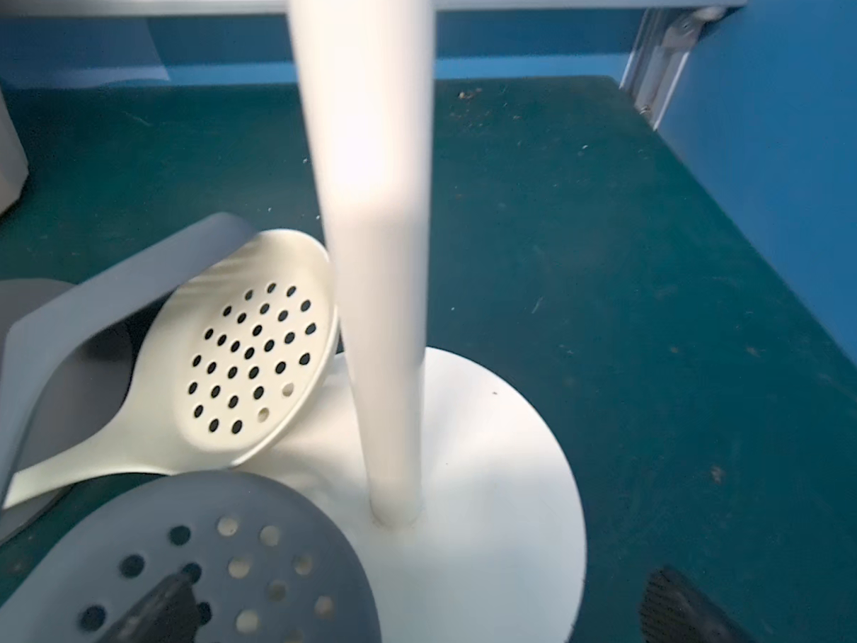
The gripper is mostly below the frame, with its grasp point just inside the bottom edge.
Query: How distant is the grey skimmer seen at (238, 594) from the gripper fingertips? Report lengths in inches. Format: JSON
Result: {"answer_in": 2.3}
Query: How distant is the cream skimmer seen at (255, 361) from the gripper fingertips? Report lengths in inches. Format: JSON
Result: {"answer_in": 4.7}
